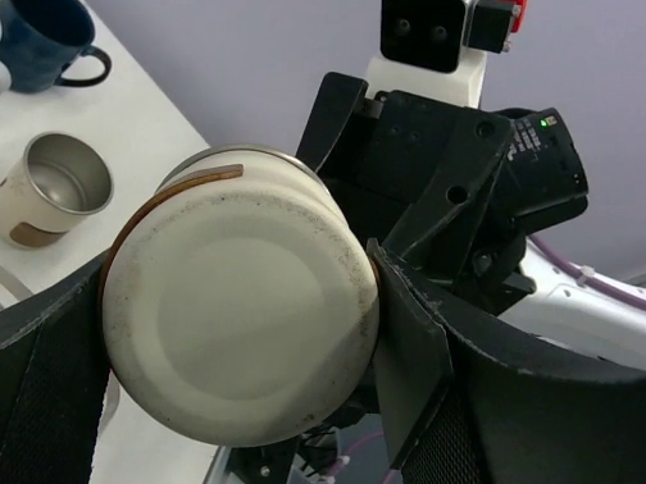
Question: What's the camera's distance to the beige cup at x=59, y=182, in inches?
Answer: 17.6 in

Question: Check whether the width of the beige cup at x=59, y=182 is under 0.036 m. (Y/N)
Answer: N

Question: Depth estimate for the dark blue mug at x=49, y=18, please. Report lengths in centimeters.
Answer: 51.1 cm

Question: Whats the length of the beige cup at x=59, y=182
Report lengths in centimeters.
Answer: 10.4 cm

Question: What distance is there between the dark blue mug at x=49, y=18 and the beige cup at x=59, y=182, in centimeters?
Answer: 18.7 cm

